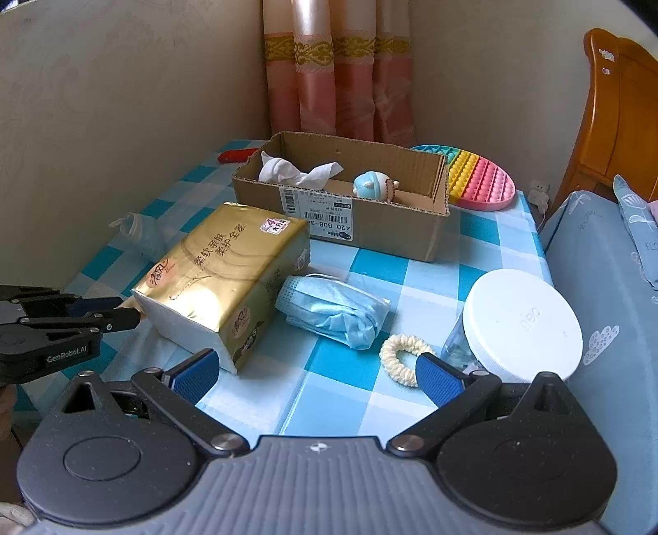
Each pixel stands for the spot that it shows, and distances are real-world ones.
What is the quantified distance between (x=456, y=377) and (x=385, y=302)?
0.513ft

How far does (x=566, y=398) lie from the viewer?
0.209ft

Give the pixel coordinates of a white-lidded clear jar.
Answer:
(518, 325)

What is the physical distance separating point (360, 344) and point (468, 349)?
0.081m

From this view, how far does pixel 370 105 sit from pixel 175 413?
695mm

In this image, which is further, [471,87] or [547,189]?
[547,189]

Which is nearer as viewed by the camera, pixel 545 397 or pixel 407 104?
pixel 545 397

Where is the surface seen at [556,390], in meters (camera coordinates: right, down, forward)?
(0.072, 0.033, 0.068)

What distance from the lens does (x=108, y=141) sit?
0.298m

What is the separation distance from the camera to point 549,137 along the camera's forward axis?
0.786m

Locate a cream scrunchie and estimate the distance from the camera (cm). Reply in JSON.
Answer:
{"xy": [401, 358], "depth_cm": 22.8}

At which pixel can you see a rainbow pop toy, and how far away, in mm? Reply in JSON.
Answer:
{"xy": [481, 181], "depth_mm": 410}

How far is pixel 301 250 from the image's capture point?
0.263 metres

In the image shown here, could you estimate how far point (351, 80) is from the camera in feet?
1.767

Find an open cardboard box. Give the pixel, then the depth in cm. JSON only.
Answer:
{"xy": [362, 231], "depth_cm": 30.0}

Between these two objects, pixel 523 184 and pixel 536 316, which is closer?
pixel 536 316

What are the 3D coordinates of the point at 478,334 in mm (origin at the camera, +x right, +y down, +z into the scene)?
(95, 31, 165)

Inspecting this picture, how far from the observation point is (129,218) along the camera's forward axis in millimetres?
317

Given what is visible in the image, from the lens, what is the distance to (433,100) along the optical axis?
2.930 feet

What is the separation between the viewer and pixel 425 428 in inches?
2.41

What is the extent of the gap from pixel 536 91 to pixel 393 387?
1.118m
